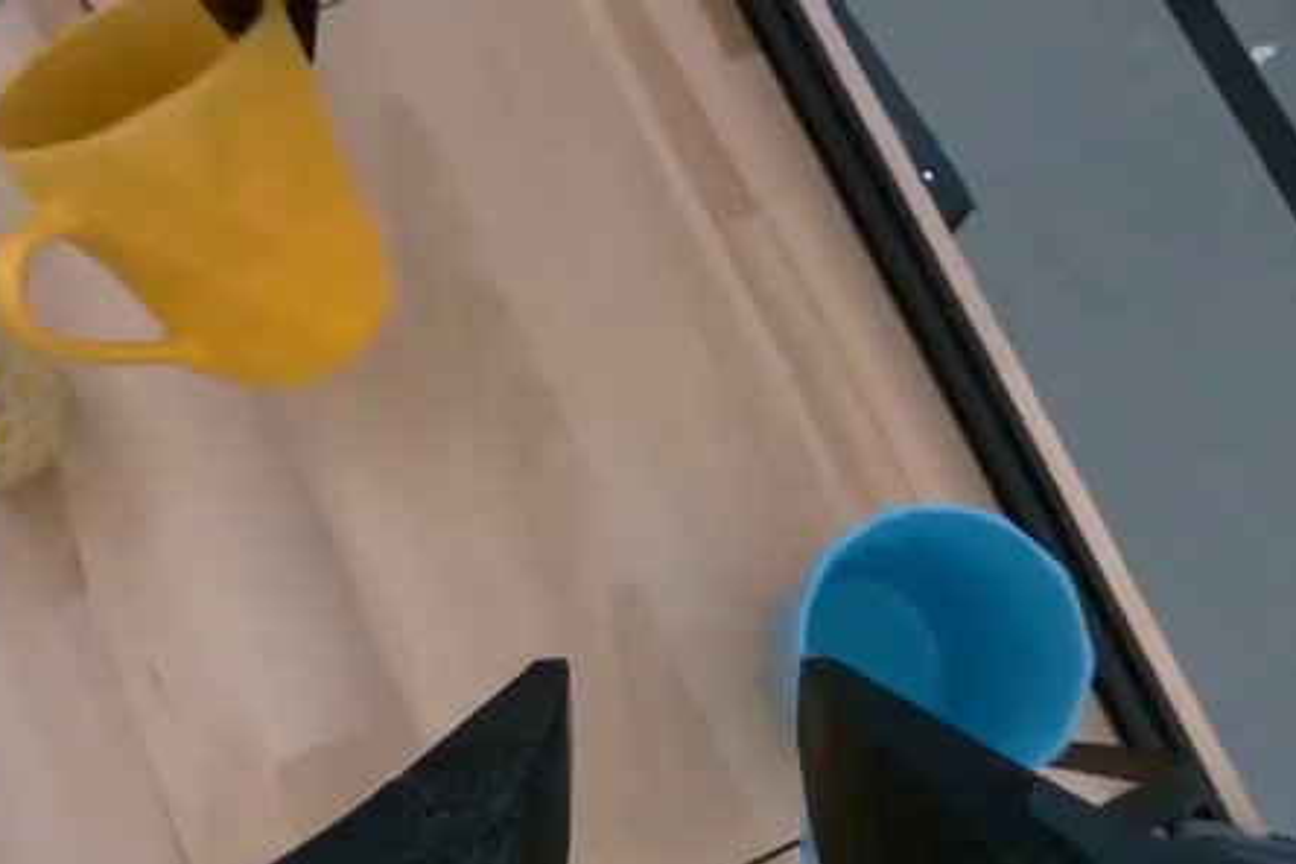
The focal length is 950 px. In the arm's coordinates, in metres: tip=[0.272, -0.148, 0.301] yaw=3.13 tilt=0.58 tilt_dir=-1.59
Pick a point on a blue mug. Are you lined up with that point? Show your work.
Blue mug: at (935, 626)
Going straight down, the gripper lands at: (629, 731)
Gap right in the picture ≈ 0.115 m
Gap up in the picture ≈ 0.038 m
Picture right, in the arm's axes = (cos(yaw), sin(yaw)) = (cos(3.13), sin(3.13)) = (-1.000, 0.012)
Picture up, in the arm's axes = (-sin(yaw), cos(yaw)) = (-0.012, -1.000)
Move = gap right · picture right + gap up · picture up = 0.115 · (-1.000, 0.012) + 0.038 · (-0.012, -1.000) = (-0.115, -0.037) m
New position = tip + move = (0.272, -0.148) + (-0.115, -0.037) = (0.157, -0.185) m
Length of the move = √((-0.115)² + (-0.037)²) = 0.121 m
Lined up (within 0.02 m)? 0.121 ≥ 0.02, so no
